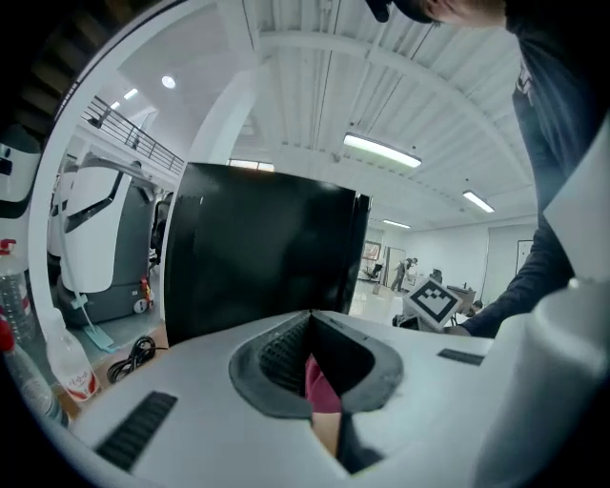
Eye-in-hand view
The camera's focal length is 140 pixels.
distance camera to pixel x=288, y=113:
174 cm
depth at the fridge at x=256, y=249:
24 cm
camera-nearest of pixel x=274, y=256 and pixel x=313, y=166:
Pixel x=274, y=256
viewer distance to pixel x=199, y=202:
23 cm
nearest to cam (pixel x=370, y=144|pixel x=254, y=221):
Pixel x=254, y=221
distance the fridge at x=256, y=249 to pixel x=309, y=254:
9 cm
